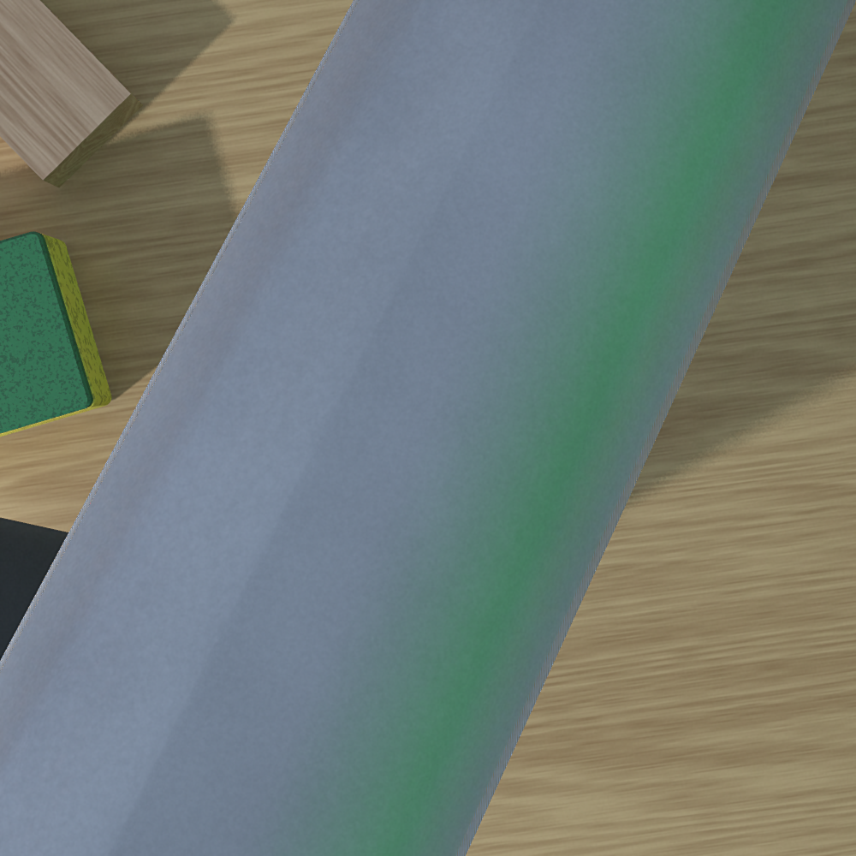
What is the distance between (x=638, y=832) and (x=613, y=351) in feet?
1.350

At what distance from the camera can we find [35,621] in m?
0.210

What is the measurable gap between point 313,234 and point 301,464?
3.3 centimetres

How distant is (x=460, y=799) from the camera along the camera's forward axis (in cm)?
20.8

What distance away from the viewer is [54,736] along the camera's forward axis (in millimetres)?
195

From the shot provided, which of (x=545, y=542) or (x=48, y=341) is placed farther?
(x=48, y=341)

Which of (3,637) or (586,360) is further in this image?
(3,637)

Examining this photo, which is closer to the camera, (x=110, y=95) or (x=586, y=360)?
(x=586, y=360)

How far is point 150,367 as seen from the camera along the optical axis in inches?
22.76

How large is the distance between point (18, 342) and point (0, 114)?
83 mm

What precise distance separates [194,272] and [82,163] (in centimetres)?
5.7

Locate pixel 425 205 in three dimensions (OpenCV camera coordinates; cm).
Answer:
(0.0, -3.0, 20.6)

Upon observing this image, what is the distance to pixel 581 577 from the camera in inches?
8.61

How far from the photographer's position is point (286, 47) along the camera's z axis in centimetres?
57.3

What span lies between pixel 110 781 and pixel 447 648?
0.045m

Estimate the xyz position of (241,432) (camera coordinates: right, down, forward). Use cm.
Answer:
(-2.4, 0.1, 20.3)

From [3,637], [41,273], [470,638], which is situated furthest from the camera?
[41,273]

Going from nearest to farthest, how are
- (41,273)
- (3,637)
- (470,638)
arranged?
1. (470,638)
2. (3,637)
3. (41,273)

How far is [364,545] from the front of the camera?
0.197 meters

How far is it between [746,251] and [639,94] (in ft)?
1.231

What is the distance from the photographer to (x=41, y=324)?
0.539 m

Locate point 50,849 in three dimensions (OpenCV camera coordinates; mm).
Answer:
(-46, 52, 190)

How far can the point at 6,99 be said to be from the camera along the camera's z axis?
550 mm
